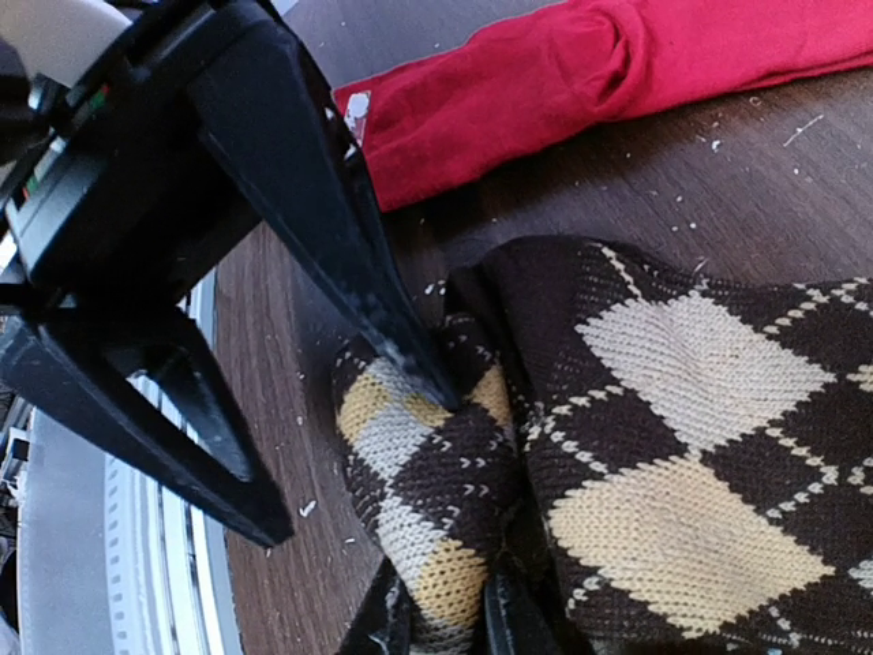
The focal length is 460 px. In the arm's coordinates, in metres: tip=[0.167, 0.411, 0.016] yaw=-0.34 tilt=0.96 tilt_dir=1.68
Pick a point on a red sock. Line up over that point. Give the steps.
Red sock: at (574, 64)
Spot straight below the gripper: (450, 572)
Gap right in the picture ≈ 0.049 m
Gap up in the picture ≈ 0.140 m
Picture right, in the arm's axes = (cos(yaw), sin(yaw)) = (cos(-0.34), sin(-0.34)) = (0.943, -0.333)
Picture up, in the arm's axes = (-sin(yaw), cos(yaw)) = (0.333, 0.943)
Move = gap right * picture right + gap up * picture up = 0.049 * (0.943, -0.333) + 0.140 * (0.333, 0.943) = (0.093, 0.116) m
Goal = tip + move = (0.167, 0.411) + (0.093, 0.116) = (0.260, 0.527) m
Distance to move = sqrt(0.093^2 + 0.116^2) = 0.149 m
Lined up before the move (within 0.02 m)? 0.149 >= 0.02, so no
